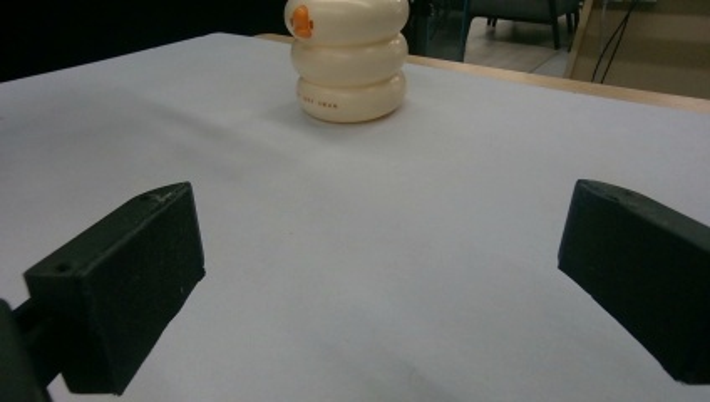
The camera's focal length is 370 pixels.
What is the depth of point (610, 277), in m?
0.079
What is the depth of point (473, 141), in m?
0.285
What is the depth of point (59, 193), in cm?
25.7
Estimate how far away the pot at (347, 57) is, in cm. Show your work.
Actual size ≈ 9.4 cm
Edges: (292, 61), (404, 61)
Apparent size = 404 - 292 = 112 px
Depth = focal length · actual size / apparent size = 370 · 9.4 / 112 = 31.1 cm
